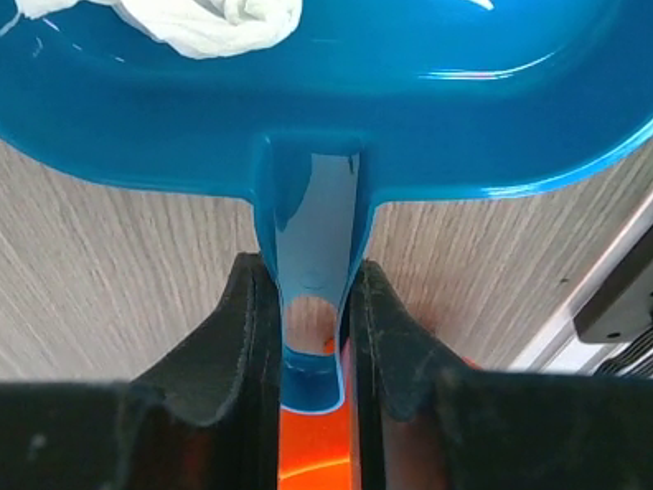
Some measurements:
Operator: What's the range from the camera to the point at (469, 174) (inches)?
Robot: About 4.1 inches.
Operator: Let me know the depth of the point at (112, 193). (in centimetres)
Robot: The point at (112, 193) sits about 18.4 centimetres away.
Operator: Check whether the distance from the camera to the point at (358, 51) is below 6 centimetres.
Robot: No.
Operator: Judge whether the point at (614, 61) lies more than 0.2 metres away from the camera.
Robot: No.
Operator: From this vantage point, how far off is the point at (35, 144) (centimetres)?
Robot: Somewhere near 10.4 centimetres.
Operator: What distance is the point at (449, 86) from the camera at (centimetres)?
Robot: I'd estimate 11.7 centimetres.
